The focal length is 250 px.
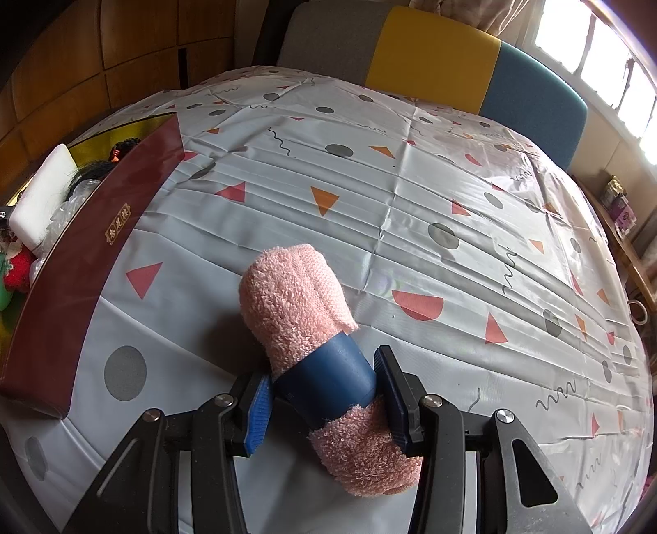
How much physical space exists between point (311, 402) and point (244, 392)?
2.7 centimetres

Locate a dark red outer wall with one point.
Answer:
[90,255]

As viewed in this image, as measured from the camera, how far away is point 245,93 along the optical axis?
1.180ft

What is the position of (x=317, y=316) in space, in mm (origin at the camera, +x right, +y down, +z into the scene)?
(-4, 12, 101)

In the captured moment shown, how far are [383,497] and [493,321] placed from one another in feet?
0.460

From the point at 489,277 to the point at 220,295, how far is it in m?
0.202

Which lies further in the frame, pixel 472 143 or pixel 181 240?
pixel 472 143

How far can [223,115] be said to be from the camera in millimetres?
287

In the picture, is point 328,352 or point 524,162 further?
point 524,162

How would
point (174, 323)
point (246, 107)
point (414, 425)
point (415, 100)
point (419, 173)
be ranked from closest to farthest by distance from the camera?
1. point (414, 425)
2. point (174, 323)
3. point (419, 173)
4. point (246, 107)
5. point (415, 100)

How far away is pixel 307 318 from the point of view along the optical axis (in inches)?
3.93

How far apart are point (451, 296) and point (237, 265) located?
144 millimetres

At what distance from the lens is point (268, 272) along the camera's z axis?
0.104 m

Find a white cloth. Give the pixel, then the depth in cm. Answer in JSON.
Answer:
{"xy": [411, 206], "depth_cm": 21.1}

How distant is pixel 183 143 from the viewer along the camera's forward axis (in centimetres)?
22.9

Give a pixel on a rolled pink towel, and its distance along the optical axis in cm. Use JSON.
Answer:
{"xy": [292, 304], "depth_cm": 10.1}

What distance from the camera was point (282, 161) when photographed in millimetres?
219

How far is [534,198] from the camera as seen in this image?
0.926ft

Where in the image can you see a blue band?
(333, 382)

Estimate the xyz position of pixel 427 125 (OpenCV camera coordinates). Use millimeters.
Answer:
(199, -318, 394)

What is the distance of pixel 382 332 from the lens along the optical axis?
0.459ft
